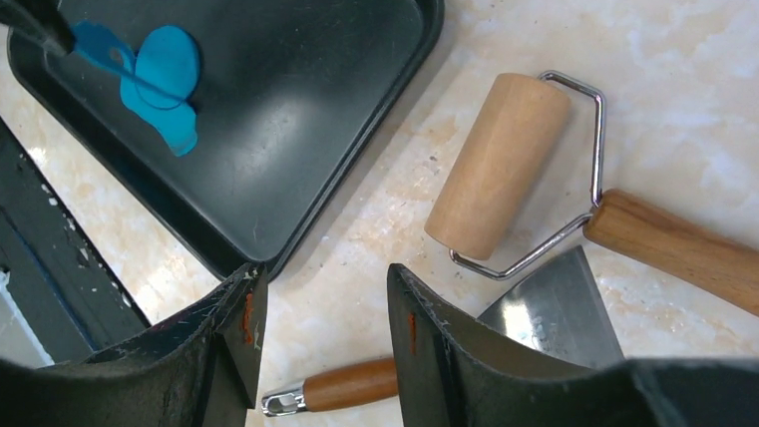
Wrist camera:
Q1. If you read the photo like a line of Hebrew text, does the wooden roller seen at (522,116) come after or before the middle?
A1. Before

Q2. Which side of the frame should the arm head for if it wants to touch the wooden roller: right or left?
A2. Right

